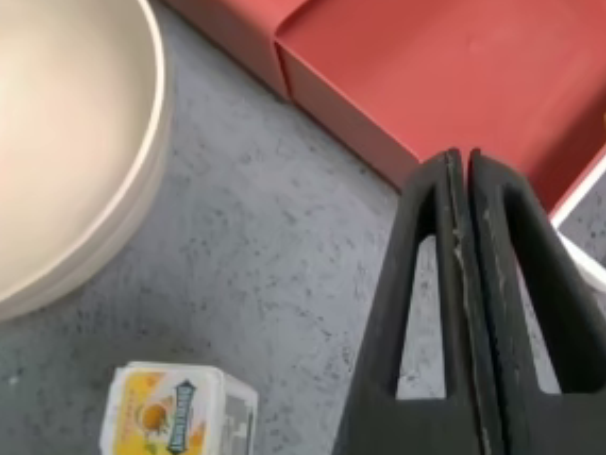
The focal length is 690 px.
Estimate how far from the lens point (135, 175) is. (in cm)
28.7cm
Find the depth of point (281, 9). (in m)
0.328m
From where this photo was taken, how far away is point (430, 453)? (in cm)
7.2cm
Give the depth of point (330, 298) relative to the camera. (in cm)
36.1cm
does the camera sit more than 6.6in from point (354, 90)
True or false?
true
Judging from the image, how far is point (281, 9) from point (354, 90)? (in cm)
7.9cm
